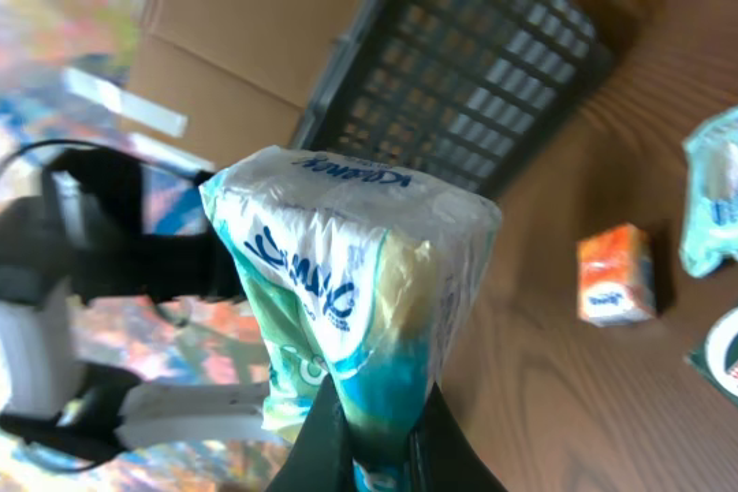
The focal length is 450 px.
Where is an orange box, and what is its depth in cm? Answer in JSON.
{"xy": [614, 294], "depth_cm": 34.1}
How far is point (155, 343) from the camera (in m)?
1.223
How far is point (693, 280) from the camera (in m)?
0.319
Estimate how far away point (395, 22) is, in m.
0.445
